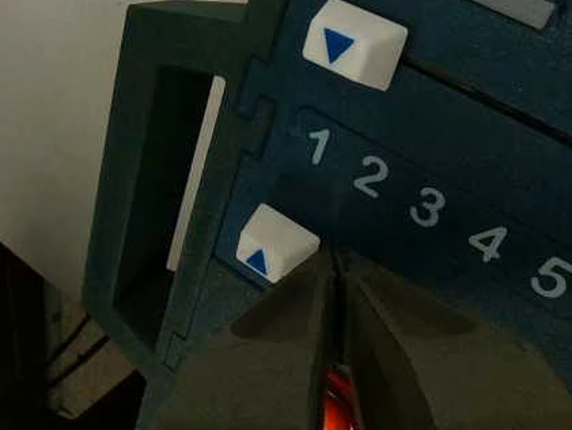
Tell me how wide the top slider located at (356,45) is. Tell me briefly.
19 millimeters or so.
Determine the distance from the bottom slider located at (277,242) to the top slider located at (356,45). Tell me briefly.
Approximately 54 millimeters.
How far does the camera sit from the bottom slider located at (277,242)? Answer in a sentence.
The bottom slider located at (277,242) sits about 141 millimeters away.
